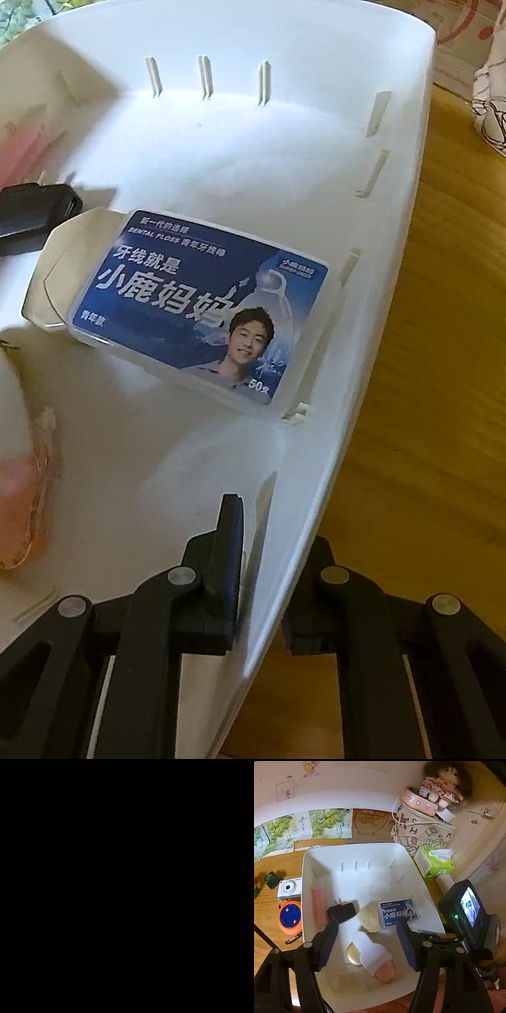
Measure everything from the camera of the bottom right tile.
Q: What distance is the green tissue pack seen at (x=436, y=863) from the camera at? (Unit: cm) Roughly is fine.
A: 32 cm
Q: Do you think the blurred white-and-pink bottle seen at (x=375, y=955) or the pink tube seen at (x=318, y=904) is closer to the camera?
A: the blurred white-and-pink bottle
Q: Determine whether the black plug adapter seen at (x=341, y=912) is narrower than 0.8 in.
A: no
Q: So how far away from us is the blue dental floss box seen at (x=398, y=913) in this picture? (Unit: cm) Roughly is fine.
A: 25 cm
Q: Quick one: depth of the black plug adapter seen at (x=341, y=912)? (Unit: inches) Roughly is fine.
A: 10 in
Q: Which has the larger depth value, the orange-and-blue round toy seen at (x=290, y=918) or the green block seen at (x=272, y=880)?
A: the green block
